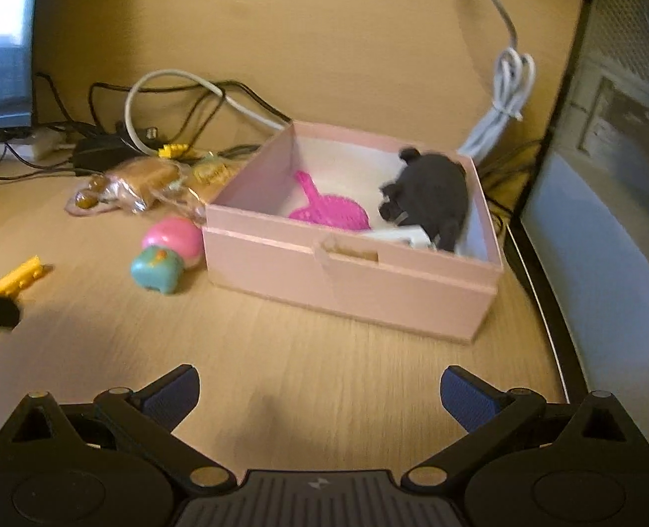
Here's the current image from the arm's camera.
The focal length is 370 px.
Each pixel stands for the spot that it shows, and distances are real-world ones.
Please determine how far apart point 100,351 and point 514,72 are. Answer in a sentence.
The actual distance between point 100,351 and point 514,72 is close to 41.6 cm.
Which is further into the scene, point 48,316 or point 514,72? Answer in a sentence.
Seen from the camera, of point 48,316 and point 514,72 the further one is point 514,72.
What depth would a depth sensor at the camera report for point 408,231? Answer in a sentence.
Measured from the camera, point 408,231 is 26.2 cm away.
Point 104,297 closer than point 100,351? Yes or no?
no
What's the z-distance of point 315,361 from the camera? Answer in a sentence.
Along the camera's viewing axis, point 315,361 is 23.2 cm out.
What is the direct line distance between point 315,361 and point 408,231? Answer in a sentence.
The estimated distance from point 408,231 to point 315,361 is 11.2 cm.
